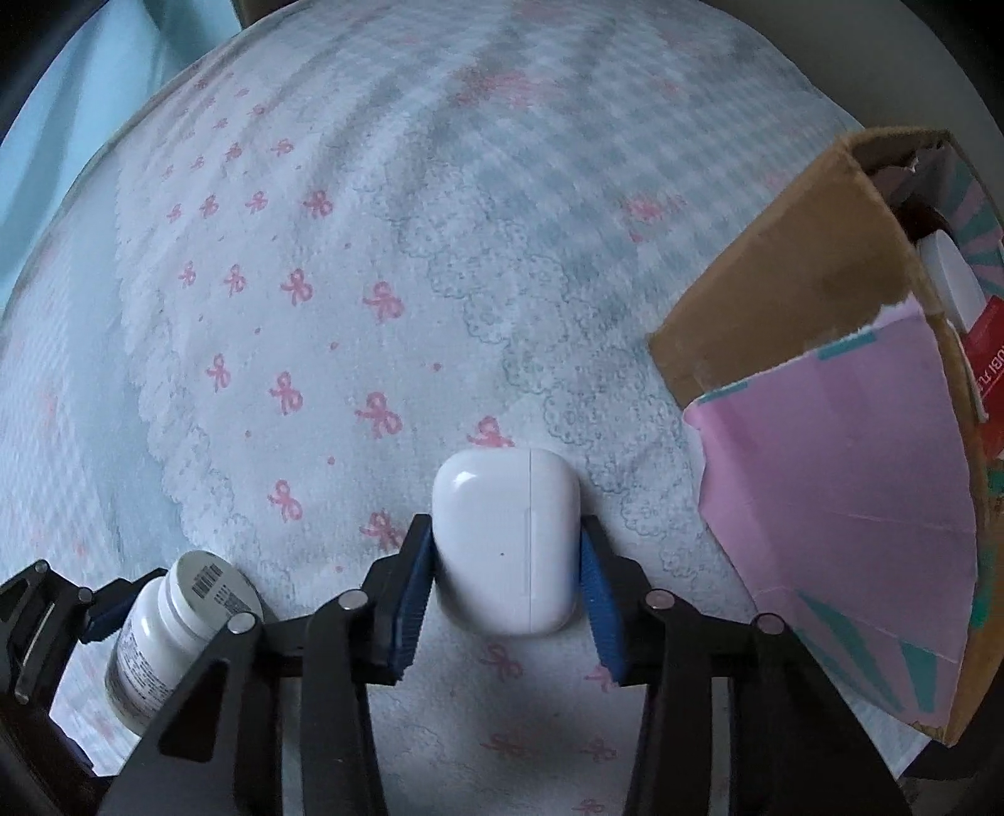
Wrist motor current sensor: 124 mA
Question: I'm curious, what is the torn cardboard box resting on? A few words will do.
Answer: on a patterned cloth

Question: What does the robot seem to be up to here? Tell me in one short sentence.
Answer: It seems to be gripping a small, smooth white case to pick it up or put it down.

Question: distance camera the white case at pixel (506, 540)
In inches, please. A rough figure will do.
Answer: 4in

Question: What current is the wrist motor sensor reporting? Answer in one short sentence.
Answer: The wrist motor sensor reports 124 mA.

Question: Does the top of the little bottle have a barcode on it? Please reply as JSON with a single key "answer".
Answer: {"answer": "yes"}

